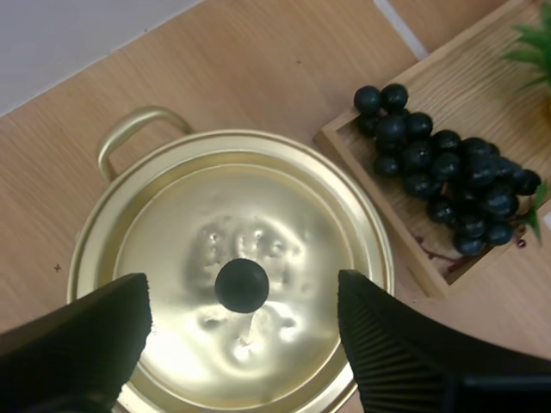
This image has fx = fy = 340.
Input: Which is nearer to the camera, would you say: the surface at [356, 140] or the surface at [96, 250]?
Output: The surface at [96, 250]
Input: Which is closest to the camera between the surface at [289, 148] and the surface at [317, 76]?
Output: The surface at [289, 148]
Input: i need the depth for the surface at [117, 158]
Output: Approx. 10.0 inches
Input: how far away is the surface at [70, 18] from the camera in this shot
Output: Approx. 10.2 inches
